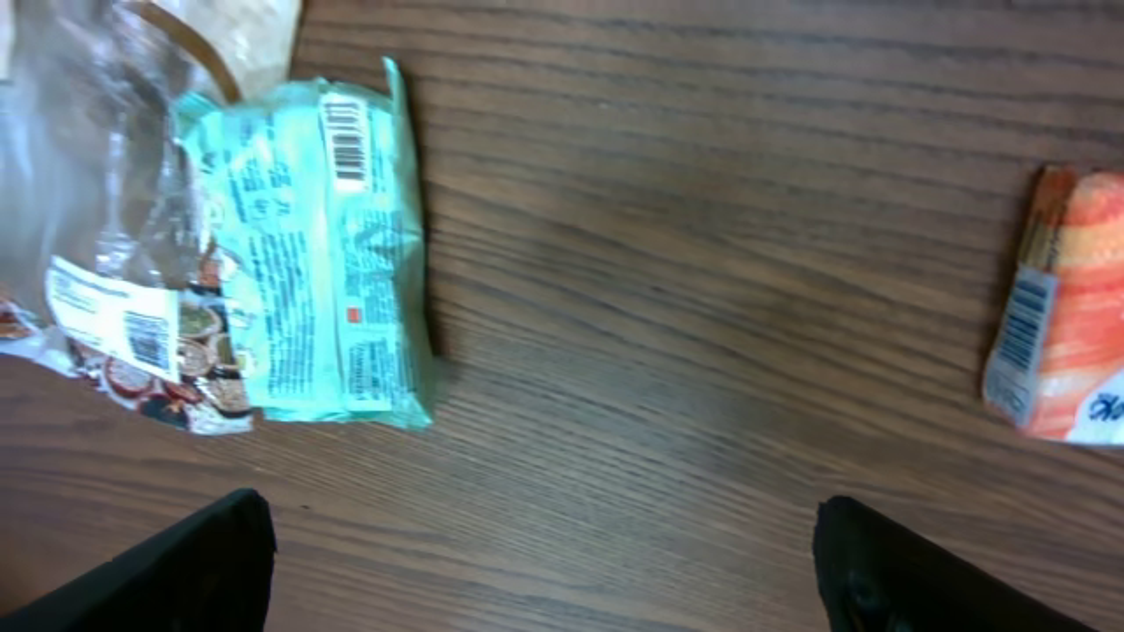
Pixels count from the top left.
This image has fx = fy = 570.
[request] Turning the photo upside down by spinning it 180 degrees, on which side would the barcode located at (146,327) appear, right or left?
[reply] right
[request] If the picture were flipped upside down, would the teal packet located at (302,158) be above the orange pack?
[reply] no
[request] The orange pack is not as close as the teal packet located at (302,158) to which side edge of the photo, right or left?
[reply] left
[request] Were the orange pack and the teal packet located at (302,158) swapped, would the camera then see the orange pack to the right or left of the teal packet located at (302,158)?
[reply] left
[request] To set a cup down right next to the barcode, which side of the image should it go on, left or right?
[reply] left
